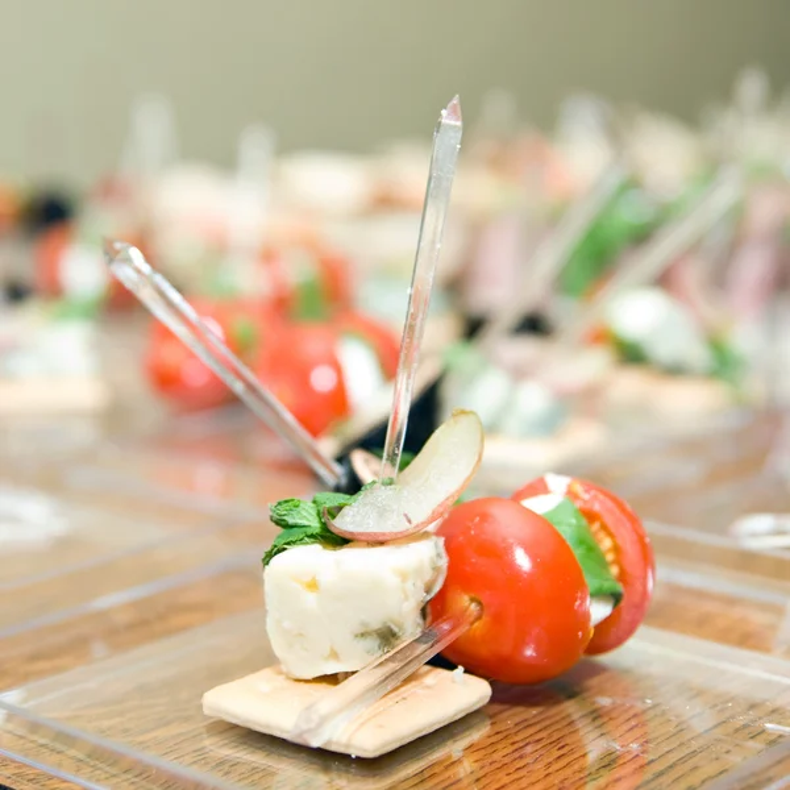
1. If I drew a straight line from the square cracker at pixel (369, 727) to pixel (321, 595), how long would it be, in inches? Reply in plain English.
Pixel (321, 595) lies at a distance from the square cracker at pixel (369, 727) of about 0.9in.
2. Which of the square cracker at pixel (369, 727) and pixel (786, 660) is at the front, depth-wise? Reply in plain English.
In the comparison between the square cracker at pixel (369, 727) and pixel (786, 660), the closer to the camera is the square cracker at pixel (369, 727).
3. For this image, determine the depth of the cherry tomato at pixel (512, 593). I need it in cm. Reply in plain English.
The distance between the lens and the cherry tomato at pixel (512, 593) is 37.7cm.
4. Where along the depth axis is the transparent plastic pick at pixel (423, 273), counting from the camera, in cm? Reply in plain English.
The transparent plastic pick at pixel (423, 273) sits 37.5cm from the camera.
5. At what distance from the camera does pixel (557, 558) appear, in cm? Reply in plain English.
In camera coordinates, pixel (557, 558) has a depth of 38.0cm.
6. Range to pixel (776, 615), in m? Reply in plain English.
Pixel (776, 615) lies at roughly 0.457m from the camera.
